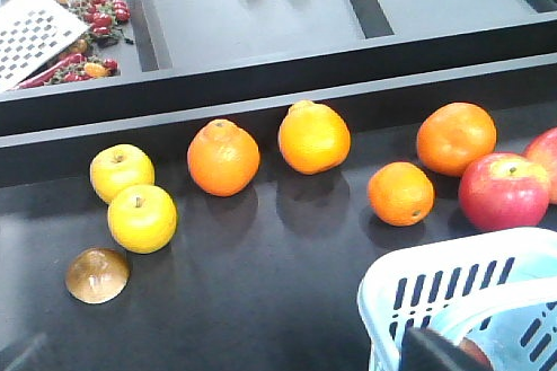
Question: I need the width of the orange at (314, 134).
Answer: approx. 3.6 inches

Question: Compute the norm of the vector from the orange at (314, 134) to the dark red apple at (504, 191).
Answer: approx. 8.8 inches

